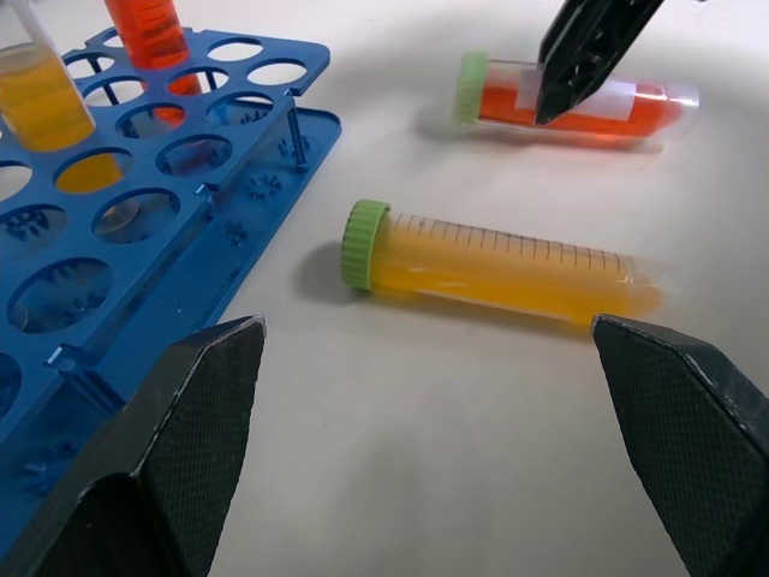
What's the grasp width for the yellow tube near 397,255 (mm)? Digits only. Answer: 27
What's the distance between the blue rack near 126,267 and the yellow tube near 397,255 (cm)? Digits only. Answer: 8.7
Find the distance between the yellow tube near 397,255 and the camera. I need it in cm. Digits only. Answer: 17.2
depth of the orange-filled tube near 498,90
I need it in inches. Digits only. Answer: 9.3
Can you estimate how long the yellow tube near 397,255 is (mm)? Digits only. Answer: 113
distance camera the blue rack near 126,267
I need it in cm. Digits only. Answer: 13.7
